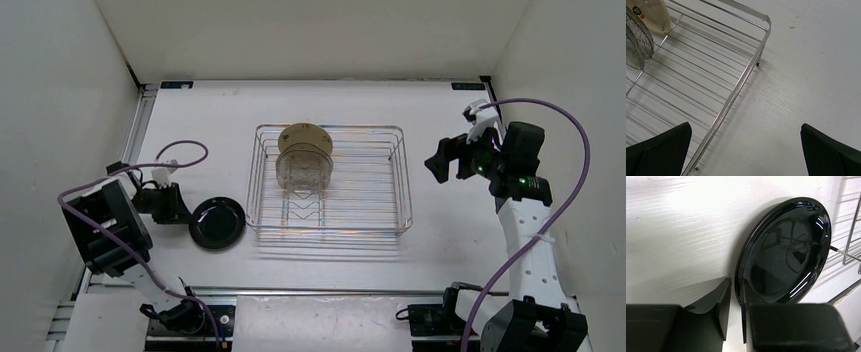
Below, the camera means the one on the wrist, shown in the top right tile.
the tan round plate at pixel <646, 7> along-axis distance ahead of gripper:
29.6cm
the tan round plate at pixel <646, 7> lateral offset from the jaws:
20.5cm left
